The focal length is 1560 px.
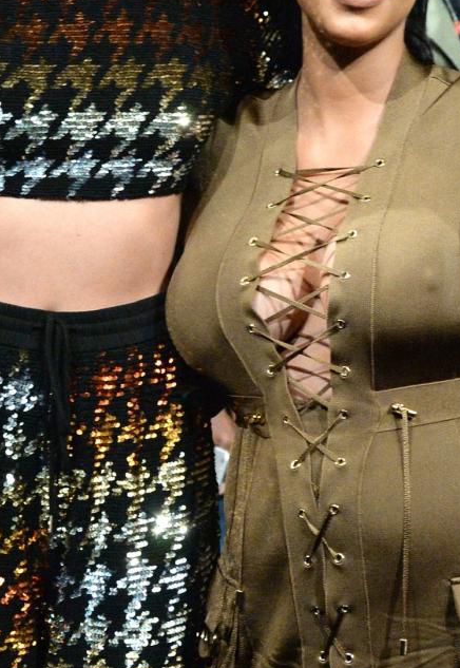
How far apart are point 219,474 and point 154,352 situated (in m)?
1.08

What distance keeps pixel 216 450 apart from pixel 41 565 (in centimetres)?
101

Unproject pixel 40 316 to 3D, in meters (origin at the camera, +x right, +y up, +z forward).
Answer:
(-0.21, 0.02, 1.71)

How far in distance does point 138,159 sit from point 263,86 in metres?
0.26

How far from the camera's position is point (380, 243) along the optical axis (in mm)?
1653

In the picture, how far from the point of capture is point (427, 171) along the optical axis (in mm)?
1683

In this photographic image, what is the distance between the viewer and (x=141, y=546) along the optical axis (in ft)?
5.68

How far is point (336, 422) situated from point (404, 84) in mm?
398

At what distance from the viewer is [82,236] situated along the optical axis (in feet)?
5.65

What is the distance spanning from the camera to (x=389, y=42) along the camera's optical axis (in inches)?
69.4

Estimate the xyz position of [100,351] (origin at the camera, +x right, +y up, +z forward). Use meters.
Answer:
(-0.14, -0.02, 1.73)

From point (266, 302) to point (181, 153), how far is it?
0.21 m

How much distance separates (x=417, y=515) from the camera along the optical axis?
1.65 m

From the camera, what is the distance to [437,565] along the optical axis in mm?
1657

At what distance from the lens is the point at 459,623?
1.66m

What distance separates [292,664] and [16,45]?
29.5 inches

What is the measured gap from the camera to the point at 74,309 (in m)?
1.73

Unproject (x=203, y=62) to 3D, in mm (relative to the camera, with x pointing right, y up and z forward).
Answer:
(-31, 317, 1806)
